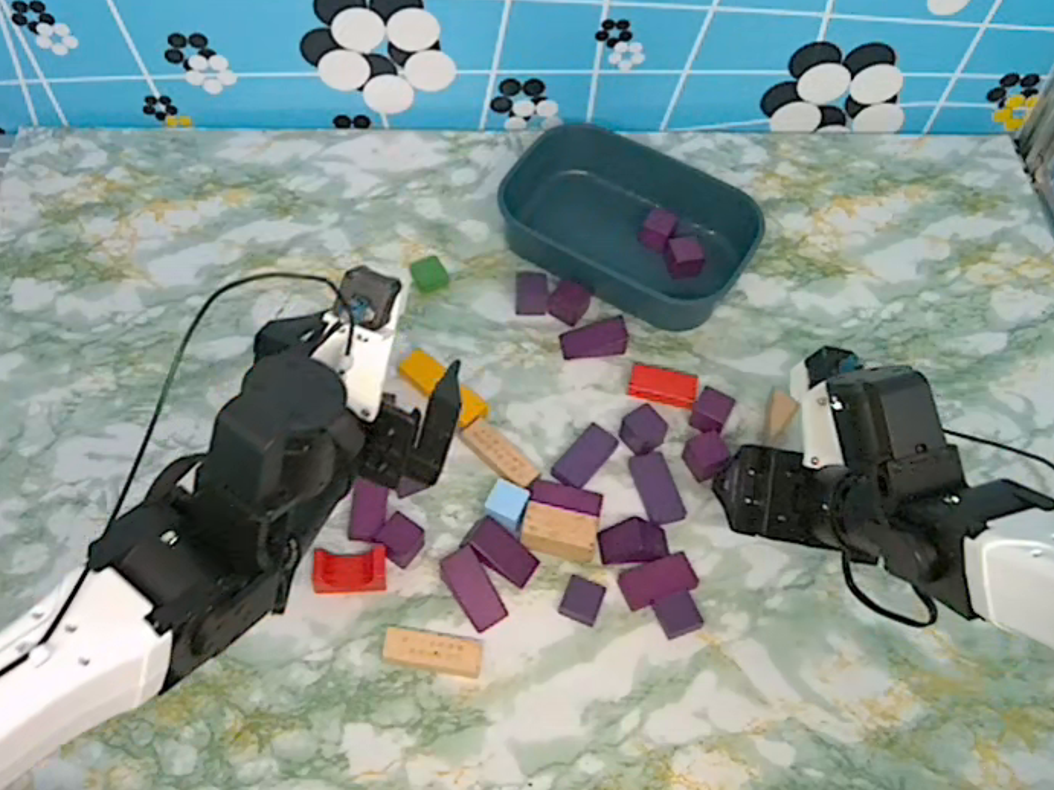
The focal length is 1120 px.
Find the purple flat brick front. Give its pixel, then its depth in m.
(641, 583), 0.917 m
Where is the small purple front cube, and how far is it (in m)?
(580, 603), 0.899 m
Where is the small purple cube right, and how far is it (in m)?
(676, 613), 0.894 m
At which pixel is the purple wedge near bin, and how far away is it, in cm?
(607, 336), 107.1 cm
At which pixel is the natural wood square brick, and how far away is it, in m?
(548, 531), 0.918 m
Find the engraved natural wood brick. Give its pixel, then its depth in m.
(501, 453), 0.976 m
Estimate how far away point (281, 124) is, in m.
1.26
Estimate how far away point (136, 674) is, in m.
0.54
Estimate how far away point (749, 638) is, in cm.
89.1
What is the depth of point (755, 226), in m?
1.07
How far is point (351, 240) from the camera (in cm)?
114.5
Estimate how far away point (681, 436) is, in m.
1.00
